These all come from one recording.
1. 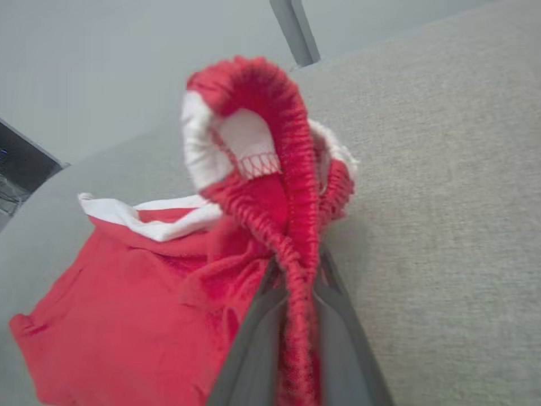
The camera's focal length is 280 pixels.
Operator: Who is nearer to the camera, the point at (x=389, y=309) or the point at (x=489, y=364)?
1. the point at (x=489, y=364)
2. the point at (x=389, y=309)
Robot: 1
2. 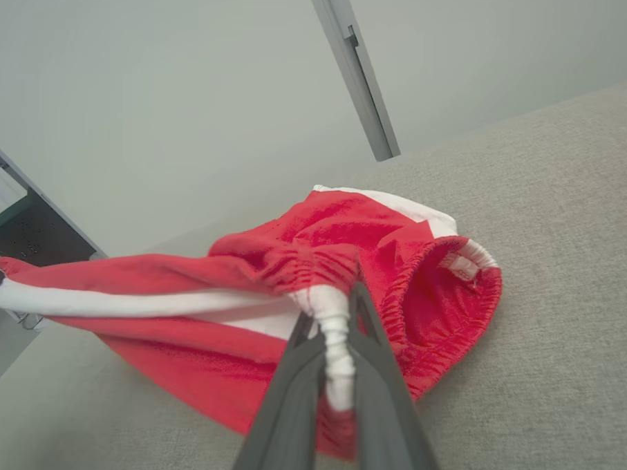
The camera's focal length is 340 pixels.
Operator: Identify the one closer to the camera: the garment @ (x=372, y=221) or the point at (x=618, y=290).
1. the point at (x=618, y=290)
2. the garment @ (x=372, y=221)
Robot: 1
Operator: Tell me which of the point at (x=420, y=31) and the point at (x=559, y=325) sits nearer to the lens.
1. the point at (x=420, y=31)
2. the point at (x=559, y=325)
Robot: 2
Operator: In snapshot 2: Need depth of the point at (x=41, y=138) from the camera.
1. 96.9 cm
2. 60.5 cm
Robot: 1
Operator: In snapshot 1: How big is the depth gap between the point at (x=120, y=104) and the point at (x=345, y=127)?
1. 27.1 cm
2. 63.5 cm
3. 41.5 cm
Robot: 2
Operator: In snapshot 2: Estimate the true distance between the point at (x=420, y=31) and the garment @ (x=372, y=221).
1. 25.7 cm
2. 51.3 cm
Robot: 2
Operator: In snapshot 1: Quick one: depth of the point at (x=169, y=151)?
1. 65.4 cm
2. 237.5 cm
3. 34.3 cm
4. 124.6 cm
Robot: 3
